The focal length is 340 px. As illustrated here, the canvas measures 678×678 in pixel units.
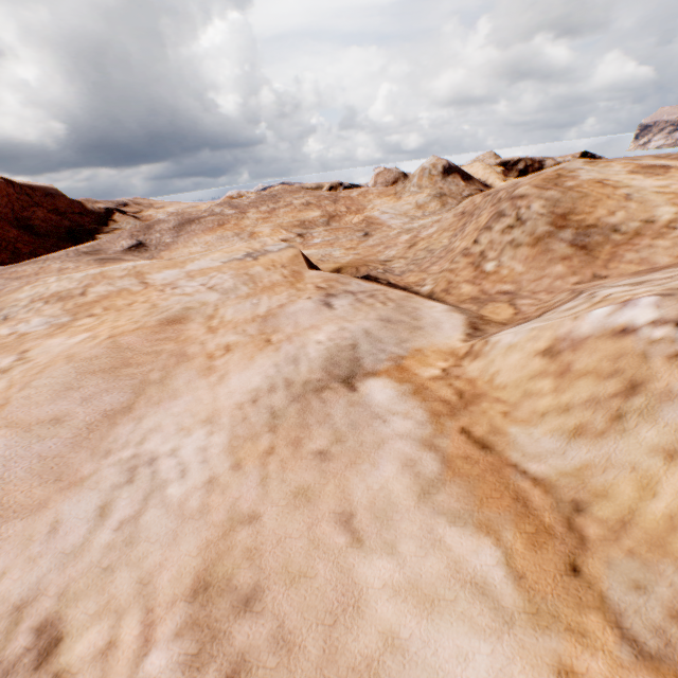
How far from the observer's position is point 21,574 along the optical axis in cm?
211

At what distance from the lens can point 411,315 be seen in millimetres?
4750

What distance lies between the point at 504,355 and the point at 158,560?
126 inches

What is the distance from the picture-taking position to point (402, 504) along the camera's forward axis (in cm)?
221

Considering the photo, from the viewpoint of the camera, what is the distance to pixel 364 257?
407 inches

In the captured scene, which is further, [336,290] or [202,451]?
[336,290]

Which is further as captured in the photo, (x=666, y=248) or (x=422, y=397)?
(x=666, y=248)

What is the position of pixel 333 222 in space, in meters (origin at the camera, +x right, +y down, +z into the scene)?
(-0.32, -6.39, 18.69)

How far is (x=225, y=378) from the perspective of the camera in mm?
3672

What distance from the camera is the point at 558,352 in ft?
9.42

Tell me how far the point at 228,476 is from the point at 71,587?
3.36ft

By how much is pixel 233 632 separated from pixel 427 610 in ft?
3.25

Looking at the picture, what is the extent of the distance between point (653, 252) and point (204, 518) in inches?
238

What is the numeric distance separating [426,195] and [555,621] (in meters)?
22.1

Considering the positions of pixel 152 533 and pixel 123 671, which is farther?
pixel 152 533

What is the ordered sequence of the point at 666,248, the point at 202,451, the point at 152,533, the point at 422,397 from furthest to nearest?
the point at 666,248 → the point at 422,397 → the point at 202,451 → the point at 152,533

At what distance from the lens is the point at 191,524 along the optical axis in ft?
7.39

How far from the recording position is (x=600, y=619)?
158 cm

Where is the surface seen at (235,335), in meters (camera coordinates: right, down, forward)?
(-1.37, -0.05, 4.51)

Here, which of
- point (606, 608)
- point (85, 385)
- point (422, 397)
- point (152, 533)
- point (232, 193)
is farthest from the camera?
point (232, 193)

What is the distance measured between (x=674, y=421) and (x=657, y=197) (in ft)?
16.5

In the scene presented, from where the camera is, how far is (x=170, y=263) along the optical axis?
8258mm

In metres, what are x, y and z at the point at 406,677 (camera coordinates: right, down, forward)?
(0.31, 1.55, 1.55)
